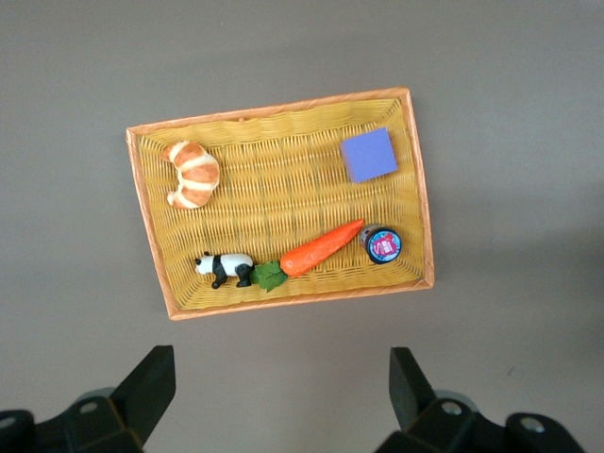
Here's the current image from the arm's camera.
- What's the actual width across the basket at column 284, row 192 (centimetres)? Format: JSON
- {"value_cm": 28.0}
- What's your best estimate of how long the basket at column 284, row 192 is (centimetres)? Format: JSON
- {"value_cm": 39.9}
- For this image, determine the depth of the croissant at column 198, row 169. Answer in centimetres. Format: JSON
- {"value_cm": 52.0}
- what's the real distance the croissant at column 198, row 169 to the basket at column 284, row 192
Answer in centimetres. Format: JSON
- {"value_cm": 13.3}
